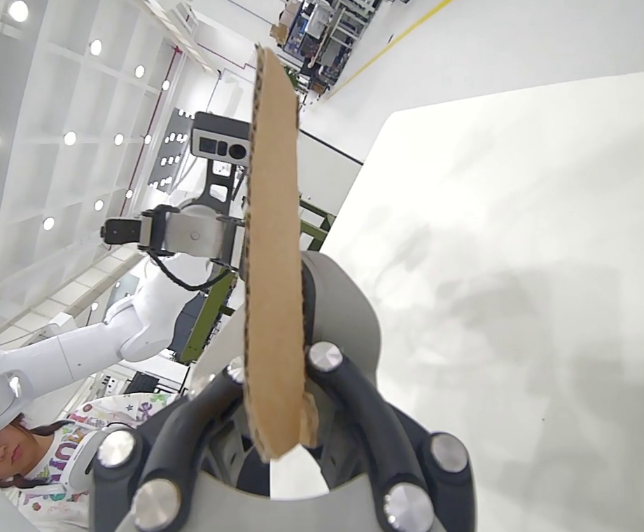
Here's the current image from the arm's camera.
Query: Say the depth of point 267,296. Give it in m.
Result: ~0.081 meters
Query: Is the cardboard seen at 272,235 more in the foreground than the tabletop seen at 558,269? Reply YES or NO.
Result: YES
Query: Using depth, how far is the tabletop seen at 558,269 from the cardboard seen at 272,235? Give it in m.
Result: ~0.210 meters
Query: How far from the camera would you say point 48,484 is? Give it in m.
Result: ~0.737 meters
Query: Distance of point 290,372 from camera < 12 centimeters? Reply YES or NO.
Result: YES
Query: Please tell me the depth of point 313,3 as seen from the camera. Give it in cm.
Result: ~470.4 centimeters
